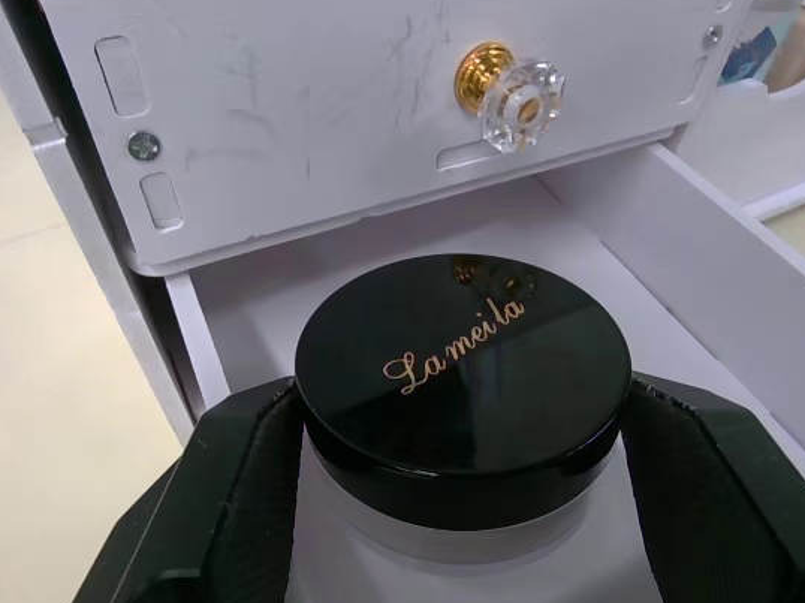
Operator: How wide does the black-lidded compact at (463, 379) measure in mm? Answer in JSON.
Robot: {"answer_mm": 47}
Operator: Can you tell how far the black-lidded compact at (463, 379) is from the camera in mm? Answer in JSON.
Robot: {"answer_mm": 87}
